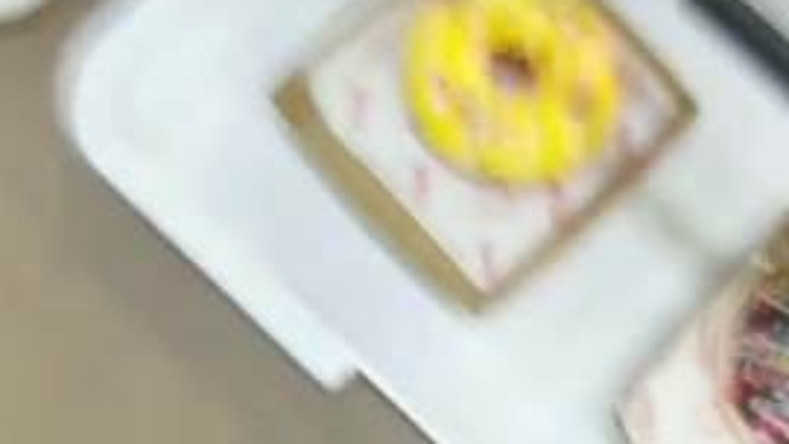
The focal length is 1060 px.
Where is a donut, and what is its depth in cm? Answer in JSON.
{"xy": [512, 59], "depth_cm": 43.9}
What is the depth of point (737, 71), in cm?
46.8
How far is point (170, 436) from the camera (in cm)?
45.0
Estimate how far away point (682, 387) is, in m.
0.422
